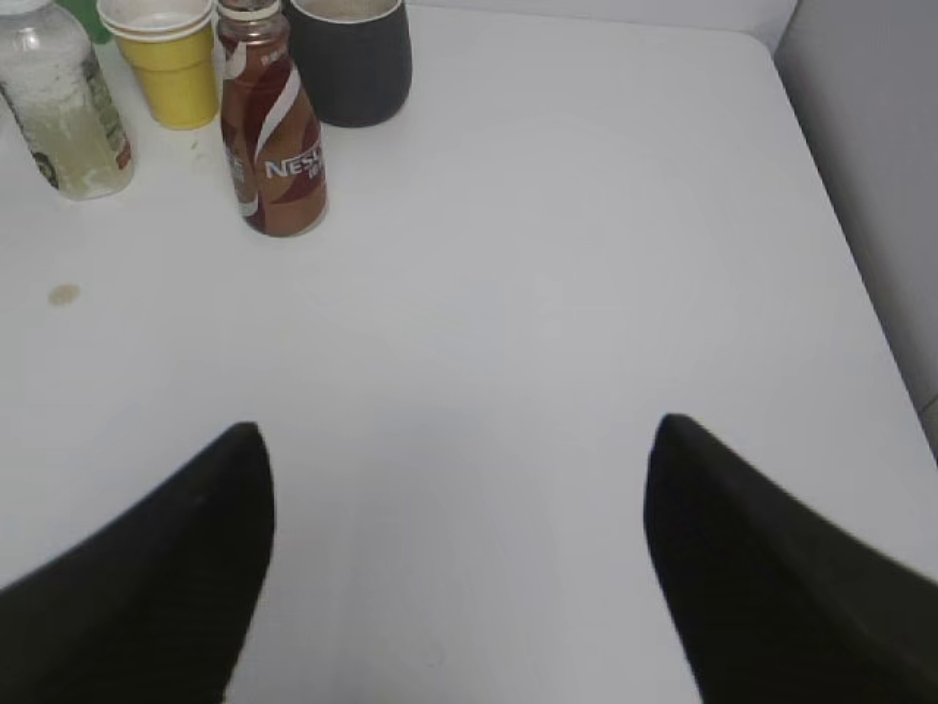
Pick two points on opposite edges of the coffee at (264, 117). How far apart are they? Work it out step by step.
True span ≈ 5.2 cm
Edge pixels: (220, 123), (314, 111)
Span in the image = √((314 − 220)² + (123 − 111)²) = 95 px
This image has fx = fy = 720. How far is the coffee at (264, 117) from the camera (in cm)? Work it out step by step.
Distance = focal length × true span / span in the image = 720 × 5.2 / 95 = 39.4 cm
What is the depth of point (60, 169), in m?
0.441
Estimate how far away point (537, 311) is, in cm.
43.8
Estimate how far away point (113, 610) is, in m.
0.070
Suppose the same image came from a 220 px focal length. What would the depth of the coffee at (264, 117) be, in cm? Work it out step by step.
Distance = focal length × true span / span in the image = 220 × 5.2 / 95 = 12.0 cm
